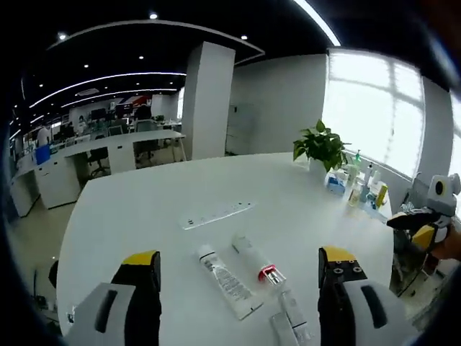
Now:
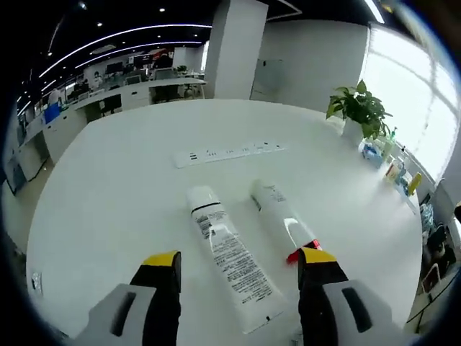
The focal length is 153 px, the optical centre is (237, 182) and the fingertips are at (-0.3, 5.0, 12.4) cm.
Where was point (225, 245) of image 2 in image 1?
[221, 273]
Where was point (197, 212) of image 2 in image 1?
[203, 258]
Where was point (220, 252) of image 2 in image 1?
[219, 277]
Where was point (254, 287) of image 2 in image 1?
[240, 293]
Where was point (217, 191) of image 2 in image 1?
[212, 245]
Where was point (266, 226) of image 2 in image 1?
[243, 262]
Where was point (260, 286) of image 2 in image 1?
[244, 292]
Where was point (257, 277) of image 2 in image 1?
[241, 287]
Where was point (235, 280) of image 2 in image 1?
[229, 289]
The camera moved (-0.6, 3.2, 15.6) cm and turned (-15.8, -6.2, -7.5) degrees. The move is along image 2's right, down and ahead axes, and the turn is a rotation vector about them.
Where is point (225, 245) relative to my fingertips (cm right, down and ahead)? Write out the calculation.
Same point in image 1: (221, 273)
Lens distortion: too large to triangulate
Depth by eye ≈ 15.6 cm
Right of the camera ≈ -1.3 cm
Down from the camera ≈ 6.9 cm
From the fingertips = (right, down, depth) - fingertips = (-1.3, 6.9, 15.6) - (-0.3, 5.0, 12.4) = (-1.0, 1.9, 3.2) cm
Between the fingers? no
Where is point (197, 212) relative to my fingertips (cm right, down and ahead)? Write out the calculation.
Same point in image 1: (203, 258)
Lens distortion: too large to triangulate
Depth by eye ≈ 18.3 cm
Right of the camera ≈ -5.1 cm
Down from the camera ≈ 3.7 cm
From the fingertips = (right, down, depth) - fingertips = (-5.1, 3.7, 18.3) - (-0.3, 5.0, 12.4) = (-4.8, -1.3, 5.9) cm
Between the fingers? no
